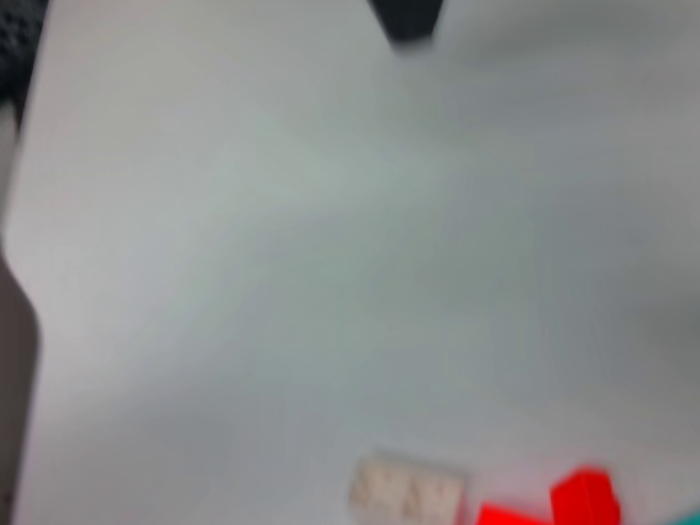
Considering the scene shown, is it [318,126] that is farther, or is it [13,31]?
[13,31]

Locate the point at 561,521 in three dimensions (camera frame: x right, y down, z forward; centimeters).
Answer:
(5.7, 6.9, 23.5)

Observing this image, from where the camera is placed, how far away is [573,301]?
283mm

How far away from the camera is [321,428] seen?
0.27 metres

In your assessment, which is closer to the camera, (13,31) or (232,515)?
(232,515)

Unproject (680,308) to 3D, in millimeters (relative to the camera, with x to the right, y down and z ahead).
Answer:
(103, 15, 275)

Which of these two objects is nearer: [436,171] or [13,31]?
[436,171]

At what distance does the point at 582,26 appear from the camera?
1.174ft

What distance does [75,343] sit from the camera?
310mm

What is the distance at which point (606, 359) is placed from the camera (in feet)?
0.88

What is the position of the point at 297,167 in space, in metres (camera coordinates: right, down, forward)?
(-0.021, -0.037, 0.341)

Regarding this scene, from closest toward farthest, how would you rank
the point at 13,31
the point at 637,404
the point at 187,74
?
the point at 637,404 → the point at 187,74 → the point at 13,31

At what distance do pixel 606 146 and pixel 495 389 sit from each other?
0.11 meters

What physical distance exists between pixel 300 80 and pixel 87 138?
0.305ft

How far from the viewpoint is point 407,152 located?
1.098 feet

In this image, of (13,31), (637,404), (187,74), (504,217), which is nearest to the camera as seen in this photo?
(637,404)

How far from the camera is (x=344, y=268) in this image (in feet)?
1.01

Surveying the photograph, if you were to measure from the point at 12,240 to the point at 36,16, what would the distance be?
476 millimetres

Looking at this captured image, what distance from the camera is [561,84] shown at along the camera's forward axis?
1.117 feet

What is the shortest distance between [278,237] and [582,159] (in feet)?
0.37

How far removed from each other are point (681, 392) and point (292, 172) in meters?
0.16

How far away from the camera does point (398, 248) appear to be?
0.31m

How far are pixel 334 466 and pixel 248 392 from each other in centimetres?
4.0
